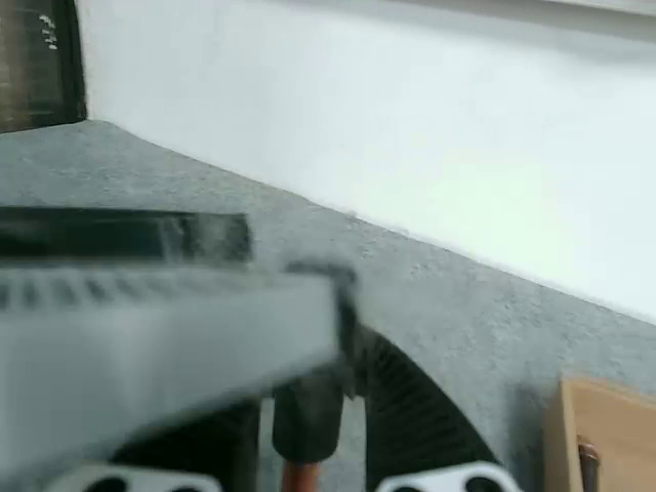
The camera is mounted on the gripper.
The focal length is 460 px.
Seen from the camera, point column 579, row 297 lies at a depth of 43.7cm.
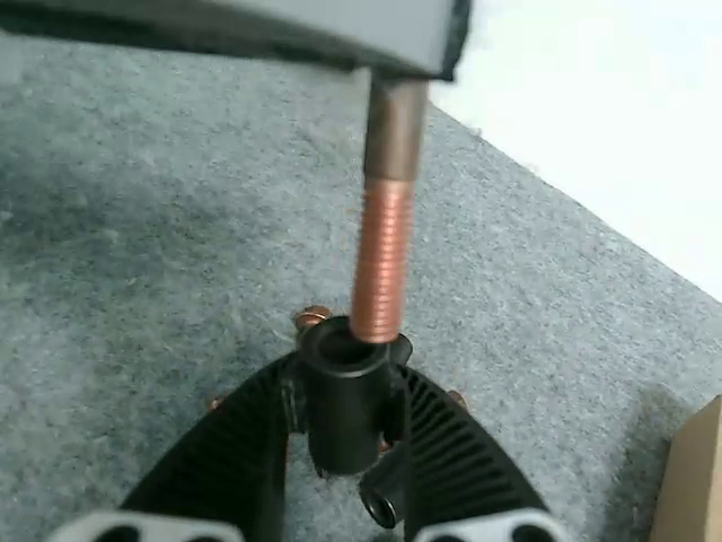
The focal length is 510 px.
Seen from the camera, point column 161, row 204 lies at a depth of 28.4cm.
